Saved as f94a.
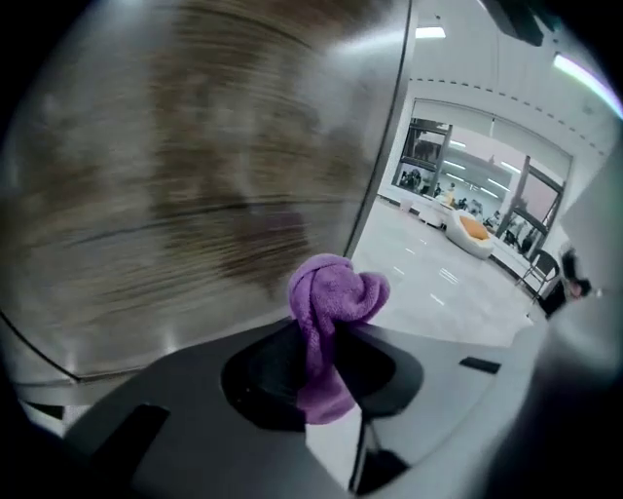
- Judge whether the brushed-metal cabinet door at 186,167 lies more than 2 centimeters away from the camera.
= Yes
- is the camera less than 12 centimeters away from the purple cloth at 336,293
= Yes
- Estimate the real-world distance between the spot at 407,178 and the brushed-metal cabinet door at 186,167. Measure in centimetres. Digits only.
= 394.9
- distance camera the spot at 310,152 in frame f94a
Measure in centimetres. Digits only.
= 7.9
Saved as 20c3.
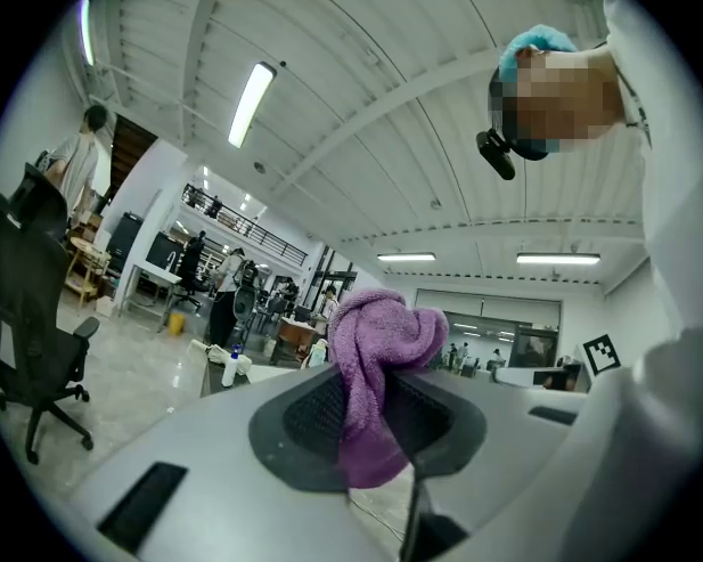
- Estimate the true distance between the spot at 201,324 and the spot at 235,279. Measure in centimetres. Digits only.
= 122.3
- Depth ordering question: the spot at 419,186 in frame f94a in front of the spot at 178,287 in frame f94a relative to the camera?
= No
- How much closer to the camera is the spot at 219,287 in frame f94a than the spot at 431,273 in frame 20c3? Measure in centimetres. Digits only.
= 409.2
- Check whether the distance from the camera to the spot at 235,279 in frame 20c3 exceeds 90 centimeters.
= Yes
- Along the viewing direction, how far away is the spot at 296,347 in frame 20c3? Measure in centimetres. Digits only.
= 344.8
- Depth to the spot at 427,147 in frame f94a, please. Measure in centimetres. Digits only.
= 234.5
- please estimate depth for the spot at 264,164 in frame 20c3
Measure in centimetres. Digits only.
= 222.9
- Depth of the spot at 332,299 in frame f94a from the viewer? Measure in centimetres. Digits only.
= 8.9
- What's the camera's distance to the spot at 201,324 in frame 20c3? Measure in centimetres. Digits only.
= 233.4
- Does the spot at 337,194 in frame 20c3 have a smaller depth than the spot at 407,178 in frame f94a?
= Yes
